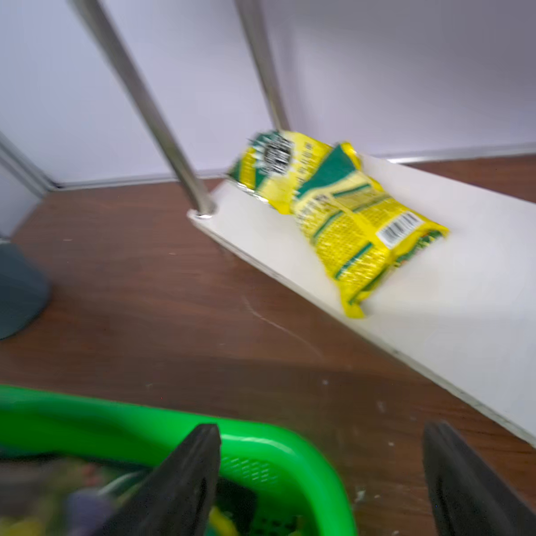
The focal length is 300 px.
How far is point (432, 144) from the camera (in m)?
0.443
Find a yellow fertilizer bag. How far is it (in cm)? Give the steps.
Position in the image: (282, 157)
Opposite edges: (256, 196), (298, 133)
Size in pixels = √((298 − 256)² + (196 − 133)²) = 76 px
Physical size ≈ 8.4 cm
Distance = focal length × physical size / size in pixels = 300 × 8.4 / 76 = 33.2 cm
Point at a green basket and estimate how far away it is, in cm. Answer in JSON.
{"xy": [38, 421], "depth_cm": 23.8}
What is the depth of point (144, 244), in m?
0.500
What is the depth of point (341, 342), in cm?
32.4
